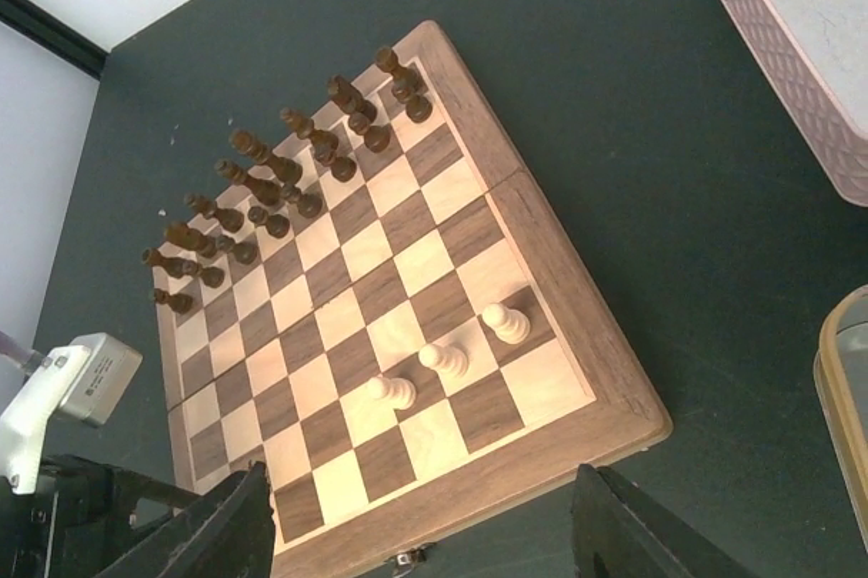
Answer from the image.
[request] Need to know: does aligning with the pale pawn at (507,321) require a leftward move of the jaws? Answer yes or no.
[reply] no
[request] What's the approach distance from the fingertips to the pale pawn at (507,321)? (Unit: inches)
[reply] 5.8 in
[request] Project the fingertip-to-square wooden chessboard at (444,229) vector onto the approach axis: how long is it? (Unit: inches)
[reply] 8.6 in
[request] Sideways move to line up with the square wooden chessboard at (444,229), please. (Unit: inches)
[reply] 0.6 in to the right
